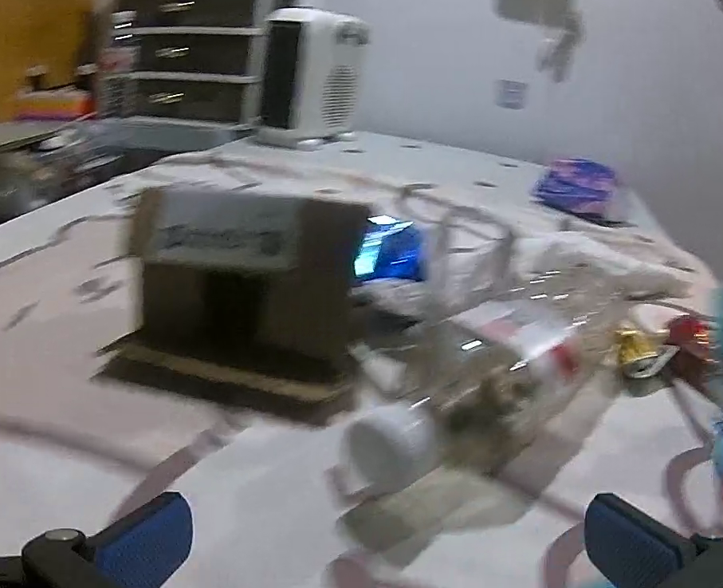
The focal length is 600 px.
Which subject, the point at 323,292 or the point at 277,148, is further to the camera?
the point at 277,148

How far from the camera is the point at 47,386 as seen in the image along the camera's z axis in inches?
9.33

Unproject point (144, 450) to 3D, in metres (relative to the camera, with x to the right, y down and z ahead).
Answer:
(-0.083, 0.057, 0.210)

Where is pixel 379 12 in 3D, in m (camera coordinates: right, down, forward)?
(0.032, -0.587, 1.142)

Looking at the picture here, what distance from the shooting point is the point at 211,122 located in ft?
3.473

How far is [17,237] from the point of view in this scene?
15.81 inches

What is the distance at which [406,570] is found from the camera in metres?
0.172

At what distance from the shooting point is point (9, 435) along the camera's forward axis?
204 millimetres

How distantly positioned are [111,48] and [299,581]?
1.132 m

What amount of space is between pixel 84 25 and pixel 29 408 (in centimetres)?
133.9

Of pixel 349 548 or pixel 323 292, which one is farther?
pixel 323 292

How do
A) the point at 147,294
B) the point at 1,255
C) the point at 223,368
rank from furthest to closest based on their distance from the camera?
the point at 1,255, the point at 147,294, the point at 223,368

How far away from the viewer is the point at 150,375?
25.8 centimetres

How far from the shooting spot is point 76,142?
2.941ft

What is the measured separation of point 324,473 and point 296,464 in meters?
0.012

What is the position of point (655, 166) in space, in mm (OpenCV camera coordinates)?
(592, -273, 1092)

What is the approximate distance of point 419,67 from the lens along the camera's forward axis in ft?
3.812

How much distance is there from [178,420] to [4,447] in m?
0.074

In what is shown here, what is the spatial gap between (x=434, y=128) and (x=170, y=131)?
530 mm

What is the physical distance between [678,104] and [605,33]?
203 mm

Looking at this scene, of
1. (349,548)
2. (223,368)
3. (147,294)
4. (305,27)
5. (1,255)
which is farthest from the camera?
(305,27)

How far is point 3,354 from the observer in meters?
0.254

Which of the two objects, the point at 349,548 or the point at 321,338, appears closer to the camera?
the point at 349,548
